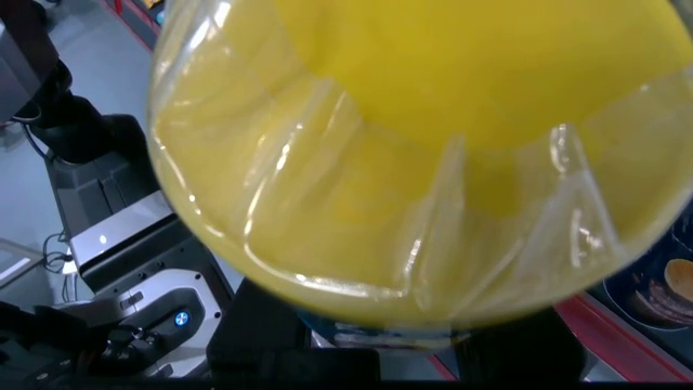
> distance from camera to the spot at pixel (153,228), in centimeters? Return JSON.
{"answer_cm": 49.9}
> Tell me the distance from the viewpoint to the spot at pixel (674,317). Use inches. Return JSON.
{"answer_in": 8.8}
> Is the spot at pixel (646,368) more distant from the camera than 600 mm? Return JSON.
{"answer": false}
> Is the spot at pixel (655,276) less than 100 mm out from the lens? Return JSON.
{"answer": false}
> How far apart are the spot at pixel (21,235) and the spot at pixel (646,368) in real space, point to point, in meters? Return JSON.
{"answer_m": 2.076}
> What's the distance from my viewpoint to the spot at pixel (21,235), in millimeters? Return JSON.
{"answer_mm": 1551}
